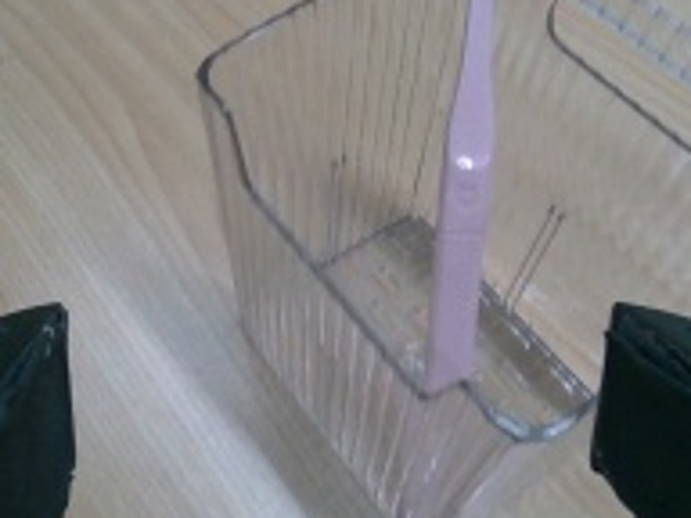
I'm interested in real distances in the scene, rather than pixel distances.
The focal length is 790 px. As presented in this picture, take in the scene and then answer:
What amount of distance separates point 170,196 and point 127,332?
0.192ft

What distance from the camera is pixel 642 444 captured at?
9.1cm

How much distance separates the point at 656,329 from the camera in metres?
0.094

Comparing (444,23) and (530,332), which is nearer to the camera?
(444,23)

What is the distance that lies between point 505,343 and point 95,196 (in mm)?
155

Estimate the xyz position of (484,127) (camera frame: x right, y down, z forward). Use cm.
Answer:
(3.4, -3.2, 20.2)

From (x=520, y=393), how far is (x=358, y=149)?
0.302 feet

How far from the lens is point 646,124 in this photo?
0.636ft

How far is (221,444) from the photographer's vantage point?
23.4 centimetres

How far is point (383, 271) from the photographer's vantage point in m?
0.273

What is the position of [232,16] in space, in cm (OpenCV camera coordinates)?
(-5.0, -10.6, 34.5)

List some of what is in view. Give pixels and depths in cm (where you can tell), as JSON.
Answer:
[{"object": "clear ribbed plastic holder", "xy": [516, 221]}, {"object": "pink toothbrush", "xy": [462, 181], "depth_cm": 20.1}]

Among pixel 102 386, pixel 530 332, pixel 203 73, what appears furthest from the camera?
pixel 530 332

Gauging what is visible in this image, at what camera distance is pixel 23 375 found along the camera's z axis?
3.10 inches

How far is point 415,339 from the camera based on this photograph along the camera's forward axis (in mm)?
260

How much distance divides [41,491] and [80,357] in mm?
173

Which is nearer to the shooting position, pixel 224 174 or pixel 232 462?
pixel 224 174

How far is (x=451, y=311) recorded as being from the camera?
21.4cm
